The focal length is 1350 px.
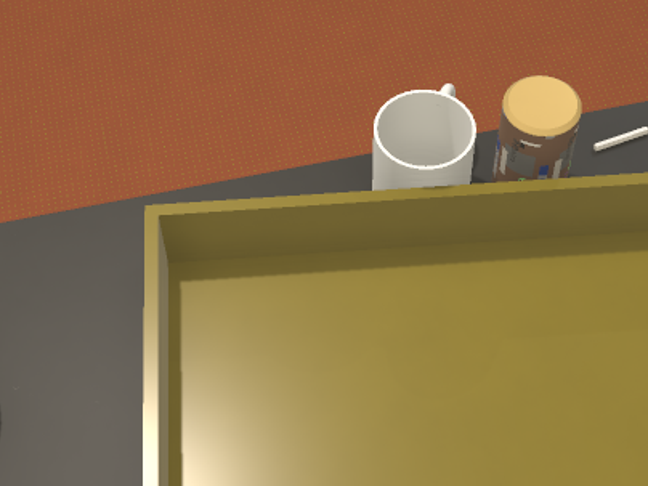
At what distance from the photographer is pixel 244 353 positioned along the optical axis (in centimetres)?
113.9

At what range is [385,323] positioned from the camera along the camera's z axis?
115.4 centimetres

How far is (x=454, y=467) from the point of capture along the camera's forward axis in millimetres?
1077

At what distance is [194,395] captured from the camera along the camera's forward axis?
111.8cm

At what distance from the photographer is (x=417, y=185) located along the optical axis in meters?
1.148
